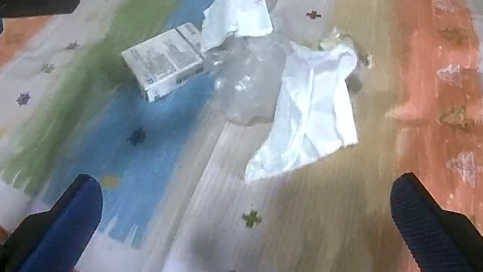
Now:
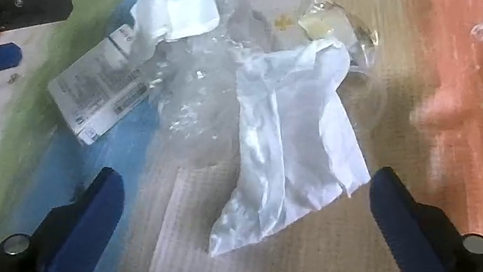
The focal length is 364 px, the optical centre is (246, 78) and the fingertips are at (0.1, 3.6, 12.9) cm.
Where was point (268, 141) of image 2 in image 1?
[298, 107]
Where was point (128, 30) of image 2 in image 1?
[192, 26]
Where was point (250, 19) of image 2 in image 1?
[291, 33]
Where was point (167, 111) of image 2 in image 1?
[224, 84]
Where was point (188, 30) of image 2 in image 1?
[250, 32]
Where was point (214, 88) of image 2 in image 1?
[263, 72]
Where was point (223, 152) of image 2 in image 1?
[262, 114]
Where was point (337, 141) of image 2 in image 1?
[343, 112]
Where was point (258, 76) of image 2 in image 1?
[304, 60]
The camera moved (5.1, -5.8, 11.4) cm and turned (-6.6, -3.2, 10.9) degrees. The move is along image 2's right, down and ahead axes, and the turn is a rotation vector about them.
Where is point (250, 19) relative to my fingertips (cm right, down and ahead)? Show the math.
Same point in image 1: (291, 33)
Lens distortion: small
Without the rotation = (291, 33) rotated by (6.6, 3.2, -10.9) degrees = (299, -21)
Disparity in x = 299 - 250 = 49 px
Pixels from centre = 299 - 246 = 53 px
Depth = (focal length × move right - pixels from centre × move ahead) / disparity = (364 × 5.1 - 53 × 11.4) / 49 = (1856.4 - 604.2) / 49 = 1252.2 / 49 = 25.6 cm
Right of the camera = (x - centre x) × depth / focal length = (250 - 246) × 25.6 / 364 = 0.3 cm
Down from the camera = (y - centre y) × depth / focal length = (19 - 78) × 25.6 / 364 = -4.1 cm
From the fingertips = (right, down, depth) - fingertips = (0.3, -4.1, 25.6) - (0.1, 3.6, 12.9) = (0.2, -7.7, 12.7) cm
Would closing now pinch that exact spot? no
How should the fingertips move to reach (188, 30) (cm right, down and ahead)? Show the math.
Same point in image 1: (250, 32)
Lens distortion: small
Without the rotation = (250, 32) rotated by (6.6, 3.2, -10.9) degrees = (258, -13)
Disparity in x = 258 - 188 = 70 px
Pixels from centre = 258 - 246 = 12 px
Depth = (focal length × move right - pixels from centre × move ahead) / disparity = (364 × 5.1 - 12 × 11.4) / 70 = (1856.4 - 136.8) / 70 = 1719.6 / 70 = 24.6 cm
Right of the camera = (x - centre x) × depth / focal length = (188 - 246) × 24.6 / 364 = -3.9 cm
Down from the camera = (y - centre y) × depth / focal length = (30 - 78) × 24.6 / 364 = -3.2 cm
From the fingertips = (right, down, depth) - fingertips = (-3.9, -3.2, 24.6) - (0.1, 3.6, 12.9) = (-4.0, -6.8, 11.7) cm
Would closing now pinch that exact spot? no
